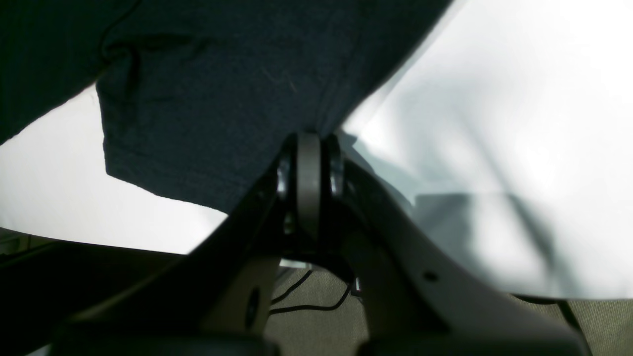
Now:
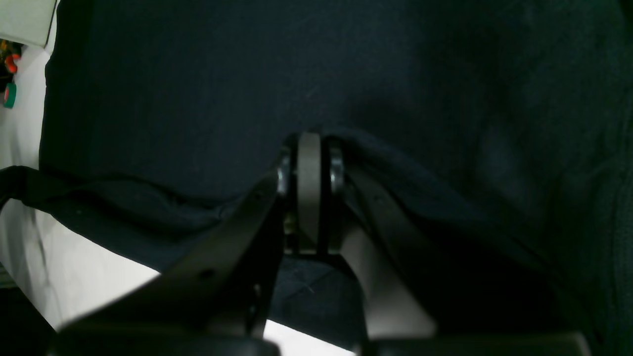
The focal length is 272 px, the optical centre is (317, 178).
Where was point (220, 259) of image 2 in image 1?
on the gripper
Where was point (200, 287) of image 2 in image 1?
on the gripper
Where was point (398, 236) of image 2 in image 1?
on the gripper
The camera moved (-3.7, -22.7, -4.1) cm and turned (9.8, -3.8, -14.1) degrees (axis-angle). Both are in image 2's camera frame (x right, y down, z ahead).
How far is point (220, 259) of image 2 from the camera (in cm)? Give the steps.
Match in image 1: it moves with the camera, so can't triangulate
Depth ≈ 6.0 cm
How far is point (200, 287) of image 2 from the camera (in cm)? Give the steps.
Match in image 1: it moves with the camera, so can't triangulate
Depth ≈ 5.3 cm
